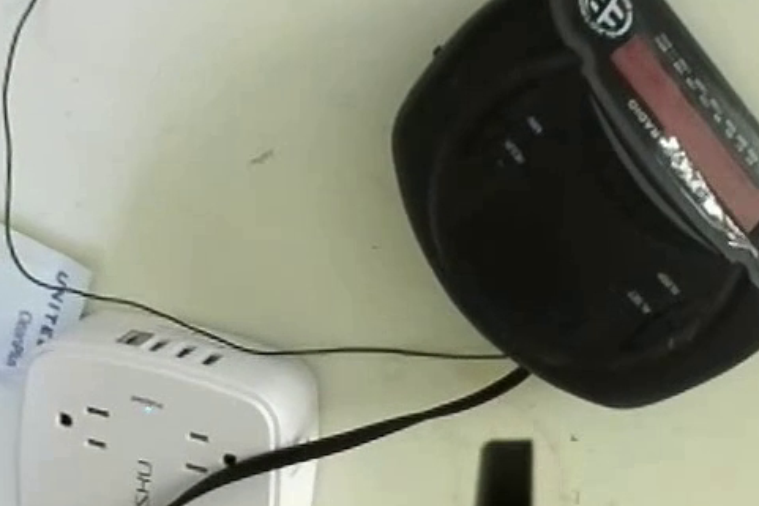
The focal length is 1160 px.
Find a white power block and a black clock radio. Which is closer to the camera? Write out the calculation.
White power block: at (150, 405), depth ≈ 40.6 cm
Black clock radio: at (620, 221), depth ≈ 34.4 cm
Depths: 34.4 < 40.6
Closer: black clock radio
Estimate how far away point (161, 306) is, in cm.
43.7
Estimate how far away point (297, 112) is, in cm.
40.1
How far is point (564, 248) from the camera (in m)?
0.350
